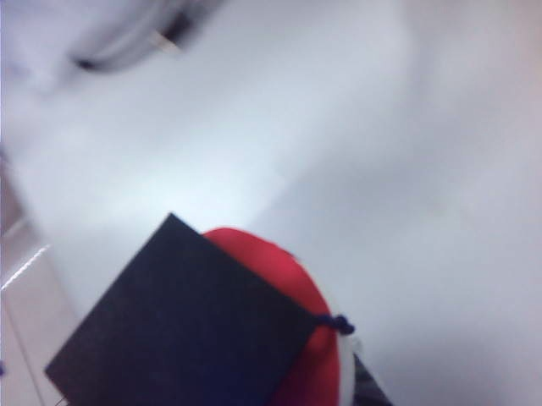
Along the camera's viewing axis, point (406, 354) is 5.2 in out.
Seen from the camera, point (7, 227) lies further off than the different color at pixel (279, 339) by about 6.4 in.
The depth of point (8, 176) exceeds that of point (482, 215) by 3.9 in.
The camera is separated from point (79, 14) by 9.7 in.
